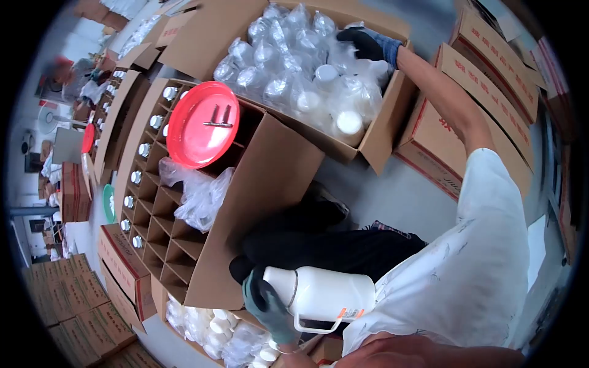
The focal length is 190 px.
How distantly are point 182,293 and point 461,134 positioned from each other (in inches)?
31.86

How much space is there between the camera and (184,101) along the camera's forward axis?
16.78 inches

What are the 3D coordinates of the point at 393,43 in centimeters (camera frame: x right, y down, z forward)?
(18.6, -26.4, 24.6)

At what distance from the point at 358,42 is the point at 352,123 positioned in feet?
0.834

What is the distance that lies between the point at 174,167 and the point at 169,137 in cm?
13.0

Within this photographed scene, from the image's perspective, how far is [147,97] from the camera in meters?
0.563

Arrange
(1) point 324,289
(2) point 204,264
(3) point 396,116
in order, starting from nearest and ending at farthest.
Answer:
(1) point 324,289 → (2) point 204,264 → (3) point 396,116

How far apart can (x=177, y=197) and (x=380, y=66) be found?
2.612 ft

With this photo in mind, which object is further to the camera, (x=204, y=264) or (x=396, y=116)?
(x=396, y=116)

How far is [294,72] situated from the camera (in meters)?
0.558

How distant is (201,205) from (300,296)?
0.320 m

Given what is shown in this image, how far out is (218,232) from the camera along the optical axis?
440 mm

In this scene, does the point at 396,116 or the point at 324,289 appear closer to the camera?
the point at 324,289

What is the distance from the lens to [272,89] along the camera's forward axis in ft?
1.916

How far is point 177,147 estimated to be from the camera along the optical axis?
0.429 meters

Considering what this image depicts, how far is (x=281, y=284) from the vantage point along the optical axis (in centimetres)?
32.2

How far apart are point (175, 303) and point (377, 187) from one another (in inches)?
45.12

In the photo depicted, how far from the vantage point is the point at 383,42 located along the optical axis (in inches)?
10.21

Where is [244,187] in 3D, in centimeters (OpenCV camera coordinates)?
(-11.9, 1.0, 43.7)

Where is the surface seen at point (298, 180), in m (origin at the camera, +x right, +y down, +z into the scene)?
(0.010, -0.007, 0.509)

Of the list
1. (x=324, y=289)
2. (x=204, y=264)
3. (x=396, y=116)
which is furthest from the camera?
(x=396, y=116)

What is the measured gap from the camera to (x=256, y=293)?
0.294 m
